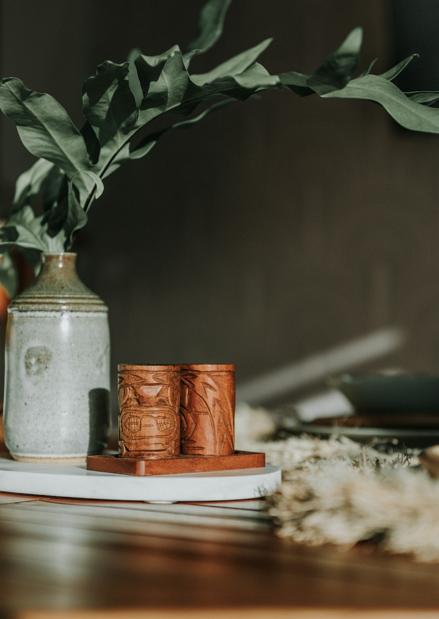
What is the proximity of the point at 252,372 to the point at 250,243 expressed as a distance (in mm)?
544

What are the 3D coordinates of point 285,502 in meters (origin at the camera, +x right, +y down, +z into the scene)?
(0.05, 0.15, 0.55)

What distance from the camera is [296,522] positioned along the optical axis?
0.53 metres

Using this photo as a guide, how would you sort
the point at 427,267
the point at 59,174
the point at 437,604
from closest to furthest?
the point at 437,604
the point at 59,174
the point at 427,267

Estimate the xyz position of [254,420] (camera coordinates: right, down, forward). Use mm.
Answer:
(54, 171, 1122)

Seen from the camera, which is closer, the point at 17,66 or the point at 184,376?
the point at 184,376

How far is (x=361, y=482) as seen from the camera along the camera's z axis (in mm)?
502

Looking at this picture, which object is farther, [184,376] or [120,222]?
[120,222]

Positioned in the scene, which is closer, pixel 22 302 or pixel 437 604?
pixel 437 604

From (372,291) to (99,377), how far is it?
218 cm

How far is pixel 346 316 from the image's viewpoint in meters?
2.94

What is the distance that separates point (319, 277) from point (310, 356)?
0.33 m

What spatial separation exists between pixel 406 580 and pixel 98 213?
318 cm

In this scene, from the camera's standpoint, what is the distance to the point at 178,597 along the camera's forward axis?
0.38m

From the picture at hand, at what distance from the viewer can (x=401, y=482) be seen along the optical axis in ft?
1.63

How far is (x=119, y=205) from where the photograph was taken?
11.2 ft

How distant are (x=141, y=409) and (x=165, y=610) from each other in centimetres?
36

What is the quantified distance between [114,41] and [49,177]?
8.71ft

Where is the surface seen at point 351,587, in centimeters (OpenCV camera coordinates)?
(7, 15, 40)

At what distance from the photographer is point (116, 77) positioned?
2.47 feet

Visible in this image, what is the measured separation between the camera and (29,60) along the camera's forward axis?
353cm

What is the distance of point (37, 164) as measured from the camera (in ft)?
3.41

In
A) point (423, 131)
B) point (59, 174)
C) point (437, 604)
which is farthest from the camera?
point (59, 174)
